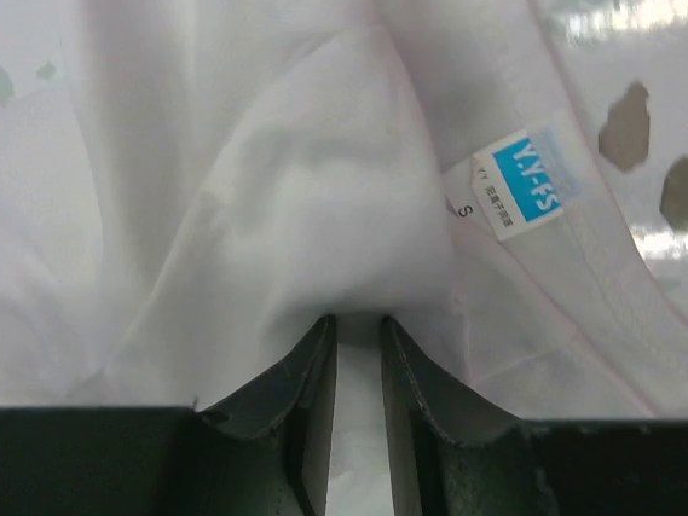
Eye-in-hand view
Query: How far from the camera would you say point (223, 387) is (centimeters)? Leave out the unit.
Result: 17.7
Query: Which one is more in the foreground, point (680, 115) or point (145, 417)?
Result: point (145, 417)
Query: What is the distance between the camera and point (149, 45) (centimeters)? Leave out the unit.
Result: 14.3
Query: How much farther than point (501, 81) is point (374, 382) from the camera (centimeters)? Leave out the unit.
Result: 4.0
